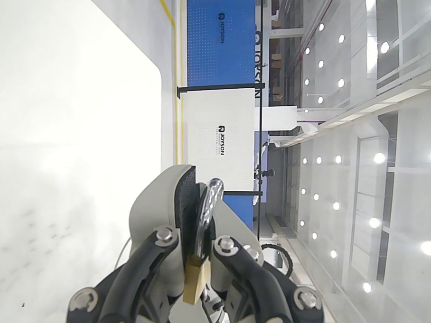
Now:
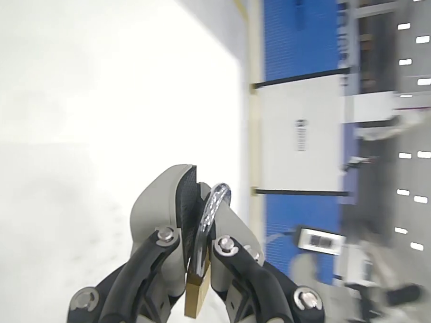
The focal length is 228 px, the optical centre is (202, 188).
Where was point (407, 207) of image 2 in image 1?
[306, 204]
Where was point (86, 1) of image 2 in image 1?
[0, 3]
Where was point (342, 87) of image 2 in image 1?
[256, 99]
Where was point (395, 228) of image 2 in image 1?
[299, 222]
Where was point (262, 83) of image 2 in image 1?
[186, 88]
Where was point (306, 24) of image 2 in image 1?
[227, 38]
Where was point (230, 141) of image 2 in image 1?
[152, 145]
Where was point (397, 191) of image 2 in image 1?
[299, 190]
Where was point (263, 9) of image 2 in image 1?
[188, 17]
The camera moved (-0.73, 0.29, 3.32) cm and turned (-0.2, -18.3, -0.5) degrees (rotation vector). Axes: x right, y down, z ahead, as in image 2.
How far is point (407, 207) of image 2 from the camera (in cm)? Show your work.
Same point in image 1: (306, 204)
Lens distortion: too large to triangulate
Estimated depth ≈ 503.3 cm
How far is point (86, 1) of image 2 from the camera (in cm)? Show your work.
Same point in image 1: (0, 3)
Lens distortion: too large to triangulate
Estimated depth ≈ 19.8 cm
